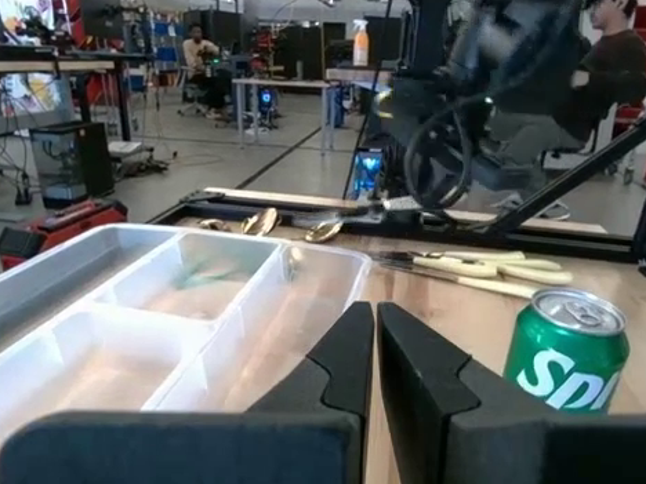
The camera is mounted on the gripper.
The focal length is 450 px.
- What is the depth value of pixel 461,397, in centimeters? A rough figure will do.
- 6 cm
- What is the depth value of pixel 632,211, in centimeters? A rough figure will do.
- 327 cm
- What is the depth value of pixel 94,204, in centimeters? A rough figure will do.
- 214 cm
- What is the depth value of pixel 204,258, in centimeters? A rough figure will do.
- 54 cm
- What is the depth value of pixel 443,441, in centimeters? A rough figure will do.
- 6 cm
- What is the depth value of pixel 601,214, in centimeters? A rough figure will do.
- 318 cm
